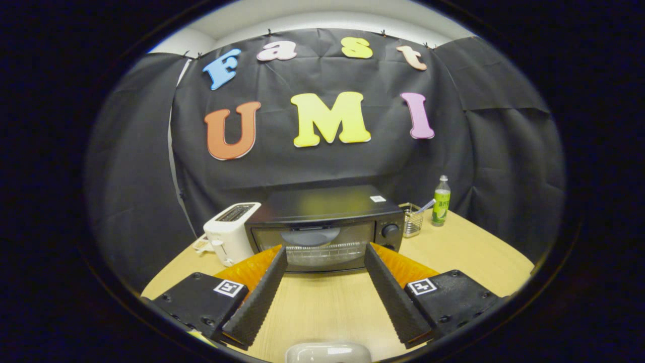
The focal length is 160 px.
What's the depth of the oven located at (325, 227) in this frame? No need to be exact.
29 cm.
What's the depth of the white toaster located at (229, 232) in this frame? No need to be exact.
32 cm.
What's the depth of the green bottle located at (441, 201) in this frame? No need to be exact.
46 cm.
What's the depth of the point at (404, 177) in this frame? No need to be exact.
71 cm.
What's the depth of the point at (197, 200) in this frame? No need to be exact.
67 cm.
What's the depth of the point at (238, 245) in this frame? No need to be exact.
33 cm.
